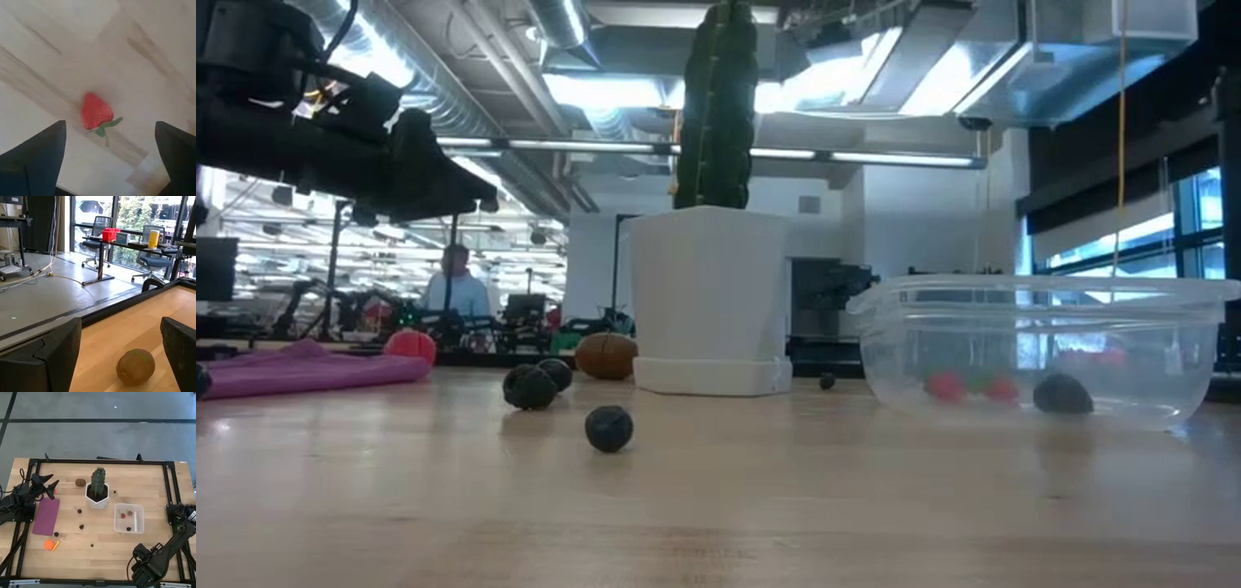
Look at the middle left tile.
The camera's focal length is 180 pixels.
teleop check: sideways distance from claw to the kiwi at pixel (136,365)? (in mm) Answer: Right: 37 mm
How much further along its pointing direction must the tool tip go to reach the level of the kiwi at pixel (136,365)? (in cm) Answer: 11.5 cm
